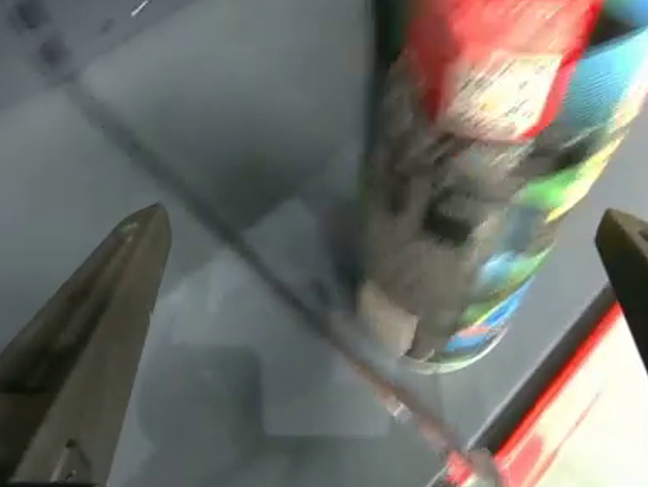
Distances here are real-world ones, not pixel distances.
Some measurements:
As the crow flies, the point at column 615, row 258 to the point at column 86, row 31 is 30.5cm.
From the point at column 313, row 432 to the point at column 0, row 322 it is 14.9cm.
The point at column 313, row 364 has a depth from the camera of 23.5cm.
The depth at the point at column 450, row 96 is 11.1cm.
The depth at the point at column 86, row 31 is 31.6cm.
